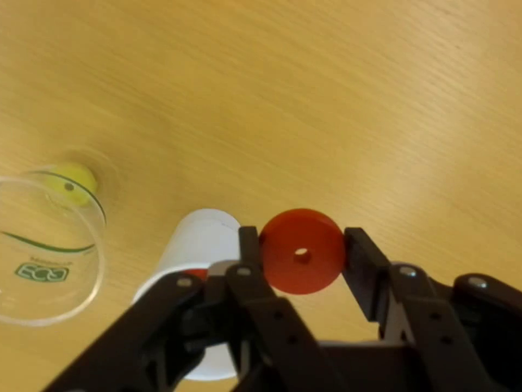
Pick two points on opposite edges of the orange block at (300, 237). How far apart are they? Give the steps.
True size: about 3.6 cm
Edges: (297, 208), (308, 293)
Size in pixels = sqrt((308 - 297)^2 + (293 - 208)^2) = 86 px
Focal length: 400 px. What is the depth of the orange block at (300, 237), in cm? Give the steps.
Depth = focal length * true size / size in pixels = 400 * 3.6 / 86 = 16.7 cm
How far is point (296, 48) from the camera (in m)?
0.281
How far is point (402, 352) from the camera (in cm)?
9.4
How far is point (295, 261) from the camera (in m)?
0.163
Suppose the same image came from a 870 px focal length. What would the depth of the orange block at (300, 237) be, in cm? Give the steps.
Depth = focal length * true size / size in pixels = 870 * 3.6 / 86 = 36.4 cm
